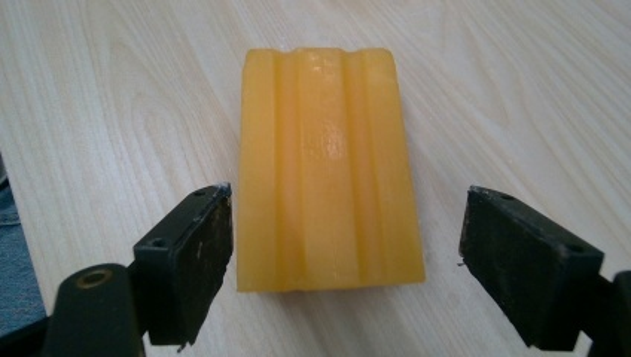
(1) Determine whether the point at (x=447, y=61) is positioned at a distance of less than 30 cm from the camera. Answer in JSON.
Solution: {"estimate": true}
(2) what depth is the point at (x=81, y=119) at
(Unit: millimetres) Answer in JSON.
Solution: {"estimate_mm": 168}
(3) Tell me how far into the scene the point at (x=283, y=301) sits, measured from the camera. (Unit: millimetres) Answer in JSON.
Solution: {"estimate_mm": 145}
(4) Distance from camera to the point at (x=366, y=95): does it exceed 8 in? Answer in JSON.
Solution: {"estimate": false}
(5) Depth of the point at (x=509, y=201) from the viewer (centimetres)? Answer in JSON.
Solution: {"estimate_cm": 8.4}
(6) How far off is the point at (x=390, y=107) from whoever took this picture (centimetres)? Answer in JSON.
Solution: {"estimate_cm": 14.3}
